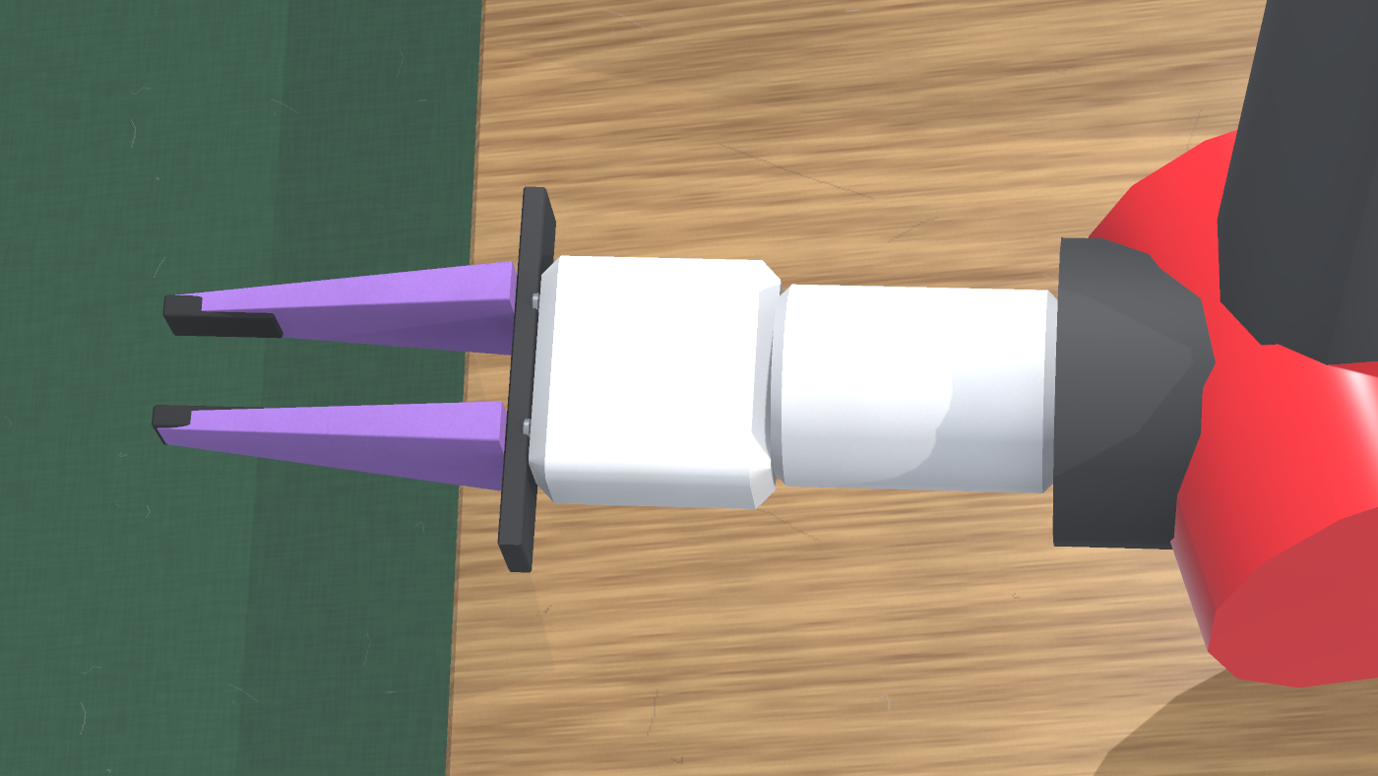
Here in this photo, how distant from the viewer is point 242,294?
45.31 inches

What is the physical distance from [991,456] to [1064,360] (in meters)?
0.035

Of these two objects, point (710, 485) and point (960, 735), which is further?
point (960, 735)

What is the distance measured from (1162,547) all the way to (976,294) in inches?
3.12

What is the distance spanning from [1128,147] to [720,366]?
26.4 centimetres

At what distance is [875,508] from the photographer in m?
1.318

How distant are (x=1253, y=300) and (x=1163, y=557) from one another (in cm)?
21.7

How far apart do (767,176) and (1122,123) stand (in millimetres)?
110

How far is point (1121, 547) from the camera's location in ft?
3.710

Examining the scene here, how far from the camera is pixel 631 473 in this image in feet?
3.684

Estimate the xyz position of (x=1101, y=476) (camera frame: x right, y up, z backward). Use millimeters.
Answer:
(102, -22, -1100)

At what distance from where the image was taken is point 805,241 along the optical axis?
53.66 inches

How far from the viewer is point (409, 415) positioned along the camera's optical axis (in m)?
1.127

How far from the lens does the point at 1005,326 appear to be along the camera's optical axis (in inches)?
43.89

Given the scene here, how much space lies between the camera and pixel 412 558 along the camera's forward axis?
2.206 meters

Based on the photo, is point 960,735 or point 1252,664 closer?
point 1252,664

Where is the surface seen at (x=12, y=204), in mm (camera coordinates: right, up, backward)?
(-357, 97, -2355)

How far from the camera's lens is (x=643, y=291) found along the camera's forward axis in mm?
1137

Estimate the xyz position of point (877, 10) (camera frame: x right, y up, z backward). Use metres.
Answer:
(0.059, 0.118, -1.393)

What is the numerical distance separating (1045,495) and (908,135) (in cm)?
13.2
